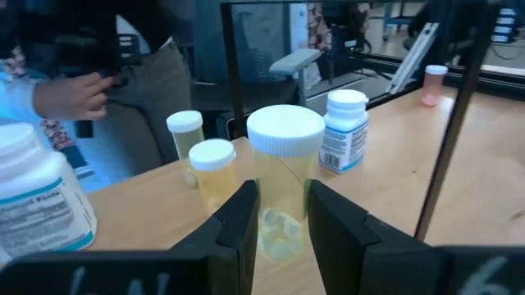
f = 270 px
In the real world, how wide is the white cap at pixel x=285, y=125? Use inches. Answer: approx. 0.9 inches
